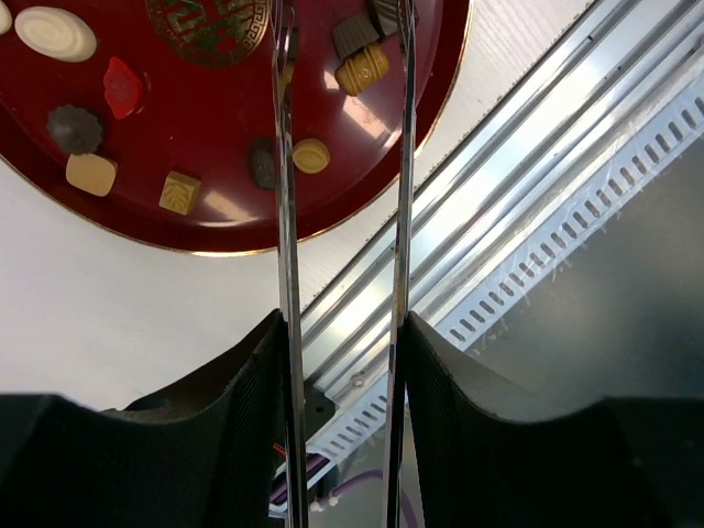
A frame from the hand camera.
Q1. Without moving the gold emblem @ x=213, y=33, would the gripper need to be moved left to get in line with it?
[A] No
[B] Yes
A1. [B] Yes

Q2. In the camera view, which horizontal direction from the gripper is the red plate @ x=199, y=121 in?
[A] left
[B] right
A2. [A] left

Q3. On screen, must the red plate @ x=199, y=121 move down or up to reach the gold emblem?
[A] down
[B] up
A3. [B] up

